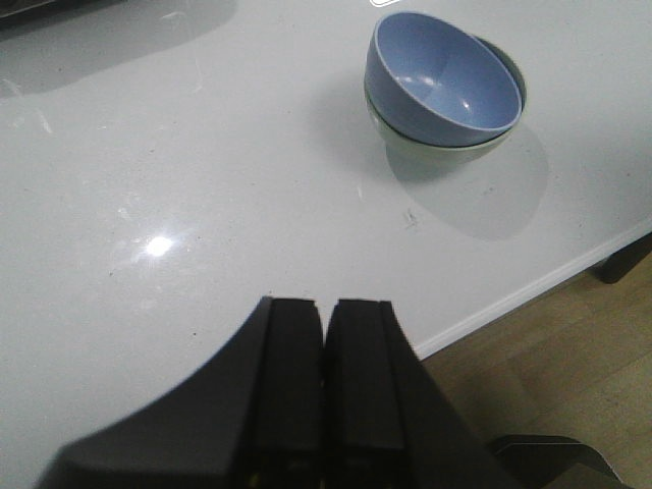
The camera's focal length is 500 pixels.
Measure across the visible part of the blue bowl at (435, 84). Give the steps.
Physical size ≈ 12.8 cm
Opposite edges: (368, 56), (518, 116)
Size in the image = √((518 − 368)² + (116 − 56)²) = 162 px
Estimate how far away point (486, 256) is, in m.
0.40
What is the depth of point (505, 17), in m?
0.53
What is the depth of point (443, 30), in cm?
44.2
